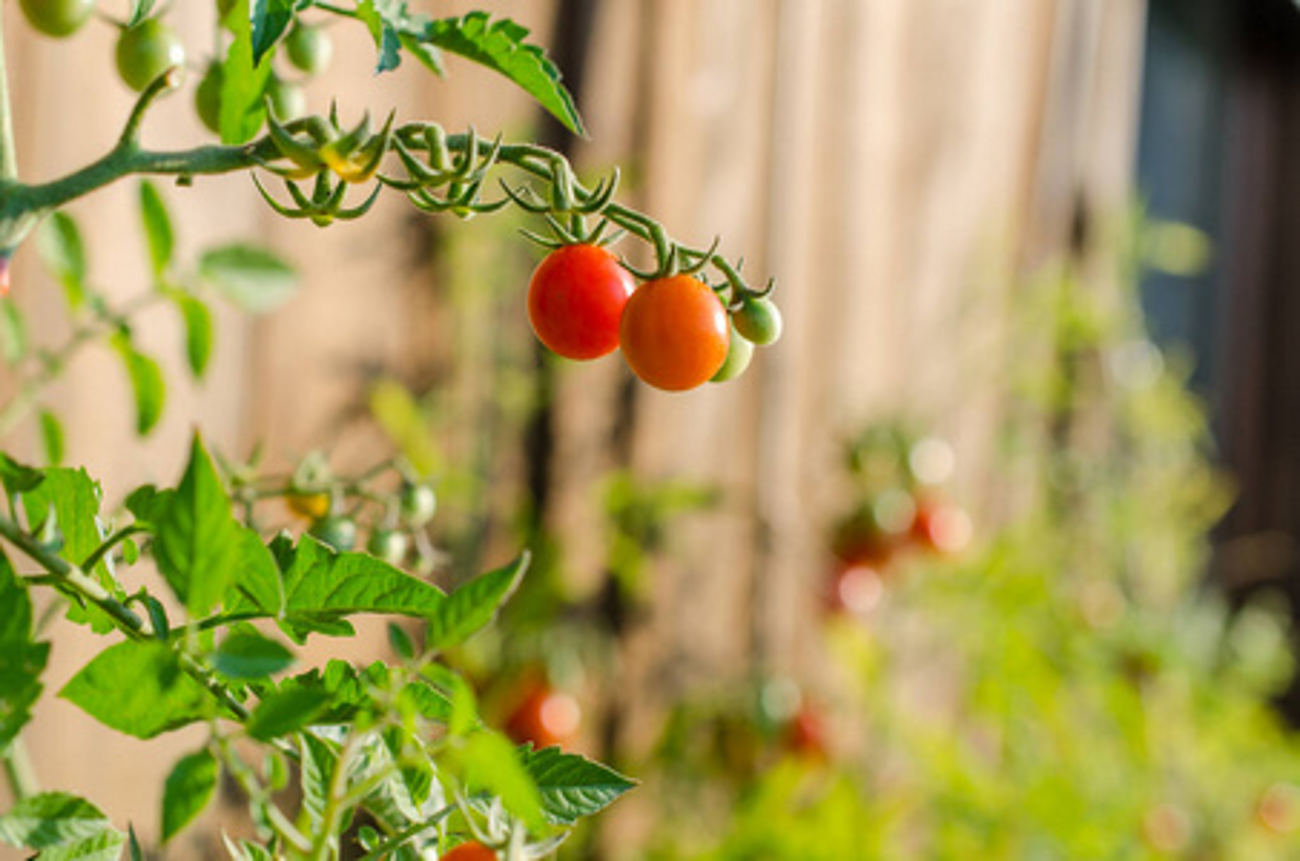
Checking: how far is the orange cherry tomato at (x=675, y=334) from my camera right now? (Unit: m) 0.474 m.
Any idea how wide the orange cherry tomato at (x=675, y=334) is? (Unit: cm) 2.4 cm.
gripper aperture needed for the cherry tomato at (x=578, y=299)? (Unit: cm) 2.5 cm.
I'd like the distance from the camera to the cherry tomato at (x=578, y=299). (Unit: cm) 48.1 cm.
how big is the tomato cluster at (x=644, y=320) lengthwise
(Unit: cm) 5.5 cm.
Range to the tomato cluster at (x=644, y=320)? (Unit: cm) 47.9 cm.
